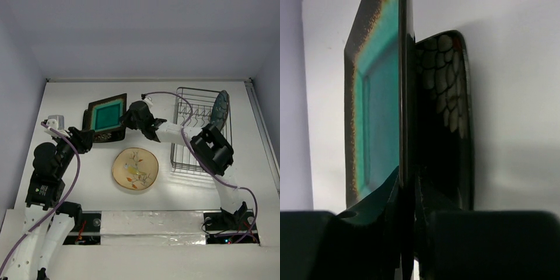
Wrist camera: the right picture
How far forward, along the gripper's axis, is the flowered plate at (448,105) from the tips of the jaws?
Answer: 5.5 centimeters
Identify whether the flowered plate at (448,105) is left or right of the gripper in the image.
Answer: right
